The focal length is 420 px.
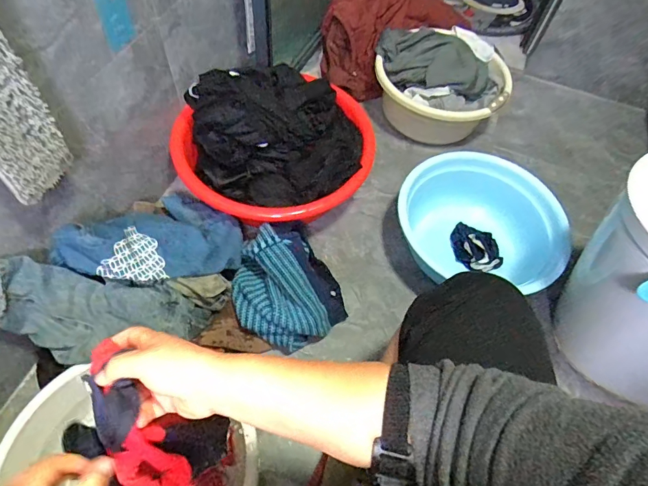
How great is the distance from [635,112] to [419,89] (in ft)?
2.54

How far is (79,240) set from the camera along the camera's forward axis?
690 millimetres

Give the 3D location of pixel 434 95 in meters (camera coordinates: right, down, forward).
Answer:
(0.298, -0.398, 1.131)

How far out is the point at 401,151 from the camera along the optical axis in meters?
1.27

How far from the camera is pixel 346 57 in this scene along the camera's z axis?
132.1 centimetres

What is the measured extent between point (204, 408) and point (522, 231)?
0.90m

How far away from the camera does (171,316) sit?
29.59 inches

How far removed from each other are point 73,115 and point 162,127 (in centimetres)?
25.9

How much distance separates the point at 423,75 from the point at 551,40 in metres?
0.58

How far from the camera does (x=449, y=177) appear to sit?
1035mm

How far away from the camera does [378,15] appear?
1.26m

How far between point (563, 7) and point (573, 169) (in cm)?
53.5

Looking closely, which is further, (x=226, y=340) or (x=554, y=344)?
(x=554, y=344)

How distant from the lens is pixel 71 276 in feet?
2.38

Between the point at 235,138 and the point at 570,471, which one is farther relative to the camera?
the point at 235,138

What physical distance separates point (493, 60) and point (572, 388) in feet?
3.05

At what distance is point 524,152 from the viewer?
1.31 metres

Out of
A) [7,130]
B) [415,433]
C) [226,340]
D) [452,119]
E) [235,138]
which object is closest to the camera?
[415,433]

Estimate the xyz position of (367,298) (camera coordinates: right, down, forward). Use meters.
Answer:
(0.101, 0.128, 0.971)

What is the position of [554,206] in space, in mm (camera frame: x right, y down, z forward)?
(533, -83, 974)

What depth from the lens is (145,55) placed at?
0.85 metres

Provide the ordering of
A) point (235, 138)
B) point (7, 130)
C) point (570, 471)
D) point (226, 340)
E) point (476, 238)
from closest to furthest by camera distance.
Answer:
1. point (570, 471)
2. point (7, 130)
3. point (226, 340)
4. point (235, 138)
5. point (476, 238)

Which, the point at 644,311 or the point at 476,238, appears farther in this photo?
the point at 476,238
